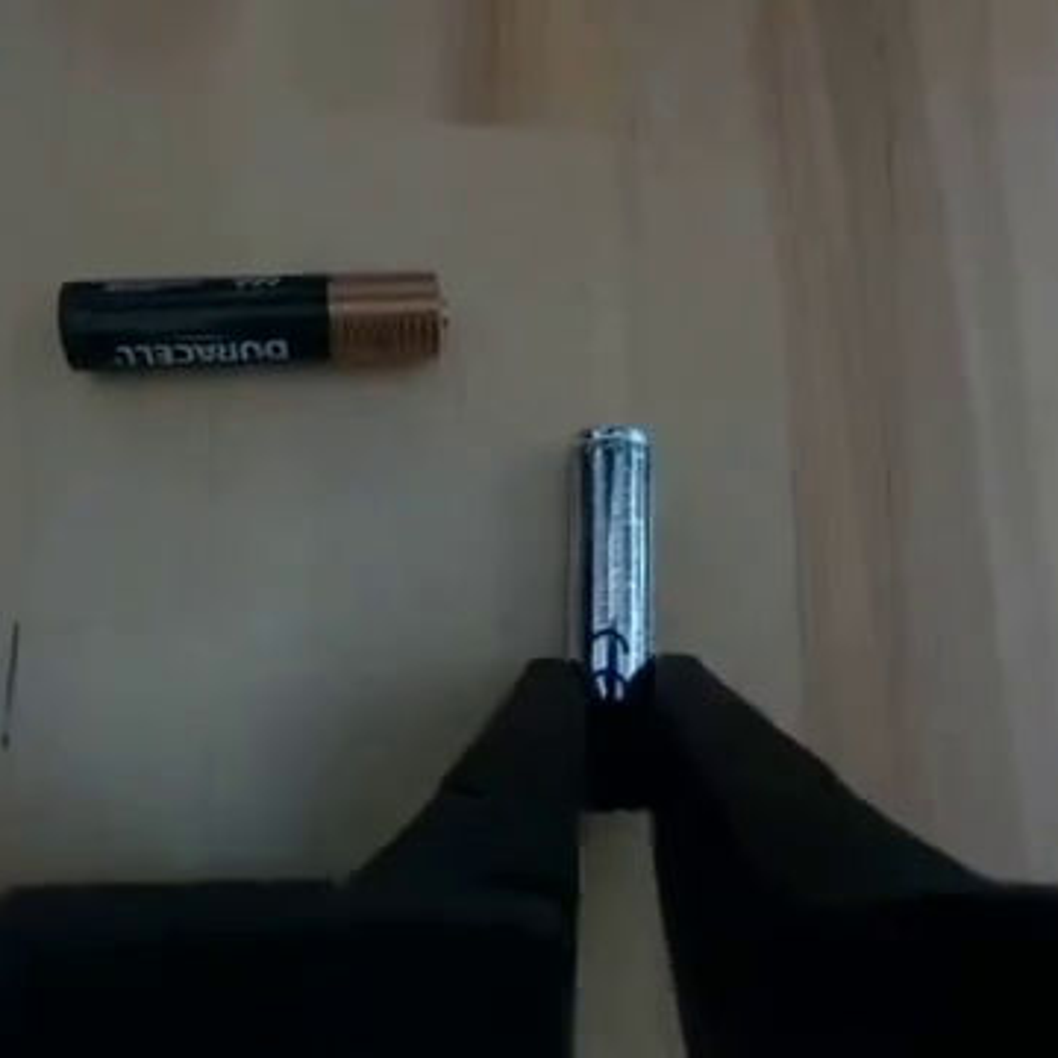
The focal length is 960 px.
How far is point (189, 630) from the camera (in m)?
0.106
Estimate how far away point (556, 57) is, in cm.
12.6
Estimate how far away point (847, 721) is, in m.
0.113
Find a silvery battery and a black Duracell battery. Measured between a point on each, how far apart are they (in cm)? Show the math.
Silvery battery: at (612, 559), depth ≈ 10.9 cm
Black Duracell battery: at (251, 324), depth ≈ 10.8 cm
Gap in the image plane ≈ 4.9 cm
Depth gap = 10.9 − 10.8 = 0.1 cm
Distance = √(gap in the image plane² + depth gap²) = √(4.9² + 0.1²) = 4.9 cm
